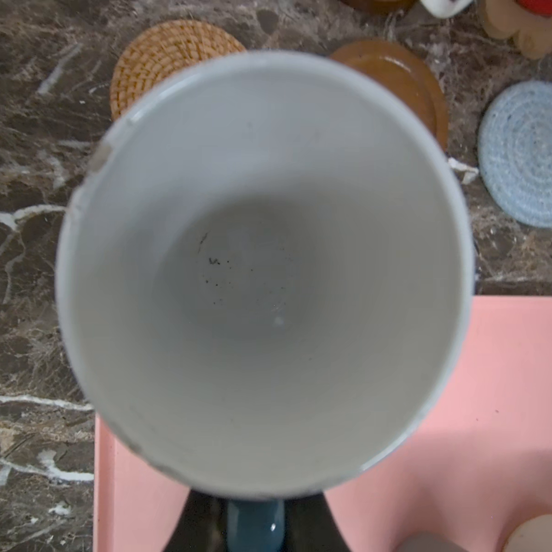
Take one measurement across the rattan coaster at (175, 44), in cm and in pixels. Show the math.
True size ≈ 8.3 cm
Edges: (110, 85), (218, 27)
Size in pixels = √((218 - 110)² + (85 - 27)²) = 123 px
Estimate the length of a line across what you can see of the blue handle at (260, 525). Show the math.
True size ≈ 1.1 cm
Edges: (227, 525), (284, 526)
Size in pixels = √((284 - 227)² + (526 - 525)²) = 57 px
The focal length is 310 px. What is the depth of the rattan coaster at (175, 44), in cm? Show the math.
Depth = focal length × true size / size in pixels = 310 × 8.3 / 123 = 20.9 cm
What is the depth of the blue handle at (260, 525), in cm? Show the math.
Depth = focal length × true size / size in pixels = 310 × 1.1 / 57 = 6.0 cm
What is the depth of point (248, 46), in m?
0.222
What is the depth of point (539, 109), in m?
0.245
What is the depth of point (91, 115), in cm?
20.7
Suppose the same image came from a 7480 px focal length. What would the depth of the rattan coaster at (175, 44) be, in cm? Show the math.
Depth = focal length × true size / size in pixels = 7480 × 8.3 / 123 = 504.7 cm
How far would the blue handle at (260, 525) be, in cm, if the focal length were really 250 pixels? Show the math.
Depth = focal length × true size / size in pixels = 250 × 1.1 / 57 = 4.8 cm
